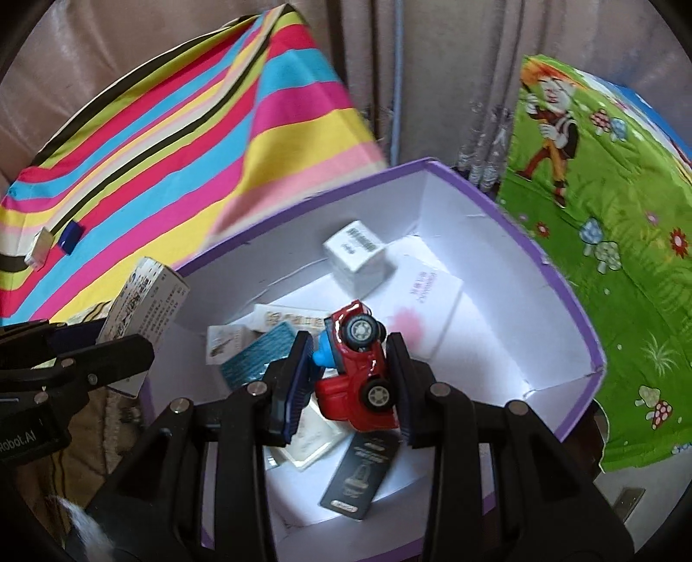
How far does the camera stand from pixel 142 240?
0.693 ft

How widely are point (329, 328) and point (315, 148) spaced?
0.574 feet

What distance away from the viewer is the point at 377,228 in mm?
273

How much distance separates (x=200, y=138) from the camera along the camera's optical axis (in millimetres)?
293

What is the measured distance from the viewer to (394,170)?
21.6cm

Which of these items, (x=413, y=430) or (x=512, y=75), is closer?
(x=413, y=430)

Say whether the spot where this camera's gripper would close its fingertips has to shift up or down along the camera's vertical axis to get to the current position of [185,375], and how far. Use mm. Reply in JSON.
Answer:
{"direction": "down", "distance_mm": 58}

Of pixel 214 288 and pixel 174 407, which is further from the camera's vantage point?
pixel 214 288

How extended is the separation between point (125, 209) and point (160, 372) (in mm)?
225

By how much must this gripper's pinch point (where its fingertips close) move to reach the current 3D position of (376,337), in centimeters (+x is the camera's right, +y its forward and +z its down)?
(0.9, -3.5, -1.2)

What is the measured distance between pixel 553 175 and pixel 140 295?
1.720ft

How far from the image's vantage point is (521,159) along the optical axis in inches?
14.80

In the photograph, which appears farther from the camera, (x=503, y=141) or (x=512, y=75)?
(x=503, y=141)

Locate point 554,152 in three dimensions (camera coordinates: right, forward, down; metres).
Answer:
(0.326, 0.301, -0.186)

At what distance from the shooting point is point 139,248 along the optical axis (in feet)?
0.676

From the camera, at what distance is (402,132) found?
0.731 meters

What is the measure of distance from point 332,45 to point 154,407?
683 millimetres

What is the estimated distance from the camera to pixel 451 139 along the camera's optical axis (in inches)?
33.20

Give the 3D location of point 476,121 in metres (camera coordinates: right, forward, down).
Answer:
(0.448, 0.764, -0.525)

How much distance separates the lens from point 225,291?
0.752ft

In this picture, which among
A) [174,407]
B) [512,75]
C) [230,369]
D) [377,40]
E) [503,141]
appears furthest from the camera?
[503,141]

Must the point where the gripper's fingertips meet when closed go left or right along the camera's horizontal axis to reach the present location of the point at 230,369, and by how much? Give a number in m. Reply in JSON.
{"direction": "left", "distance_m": 0.090}

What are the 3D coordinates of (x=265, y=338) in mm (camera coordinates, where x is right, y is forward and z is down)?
(-63, 188, 51)

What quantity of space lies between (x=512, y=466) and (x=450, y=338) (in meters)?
0.213

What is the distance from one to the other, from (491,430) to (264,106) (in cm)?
26.8

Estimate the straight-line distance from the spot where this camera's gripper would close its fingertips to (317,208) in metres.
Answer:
0.123

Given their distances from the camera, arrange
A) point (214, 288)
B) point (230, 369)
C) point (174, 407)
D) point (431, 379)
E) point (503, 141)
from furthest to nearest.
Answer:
point (503, 141) → point (214, 288) → point (230, 369) → point (431, 379) → point (174, 407)
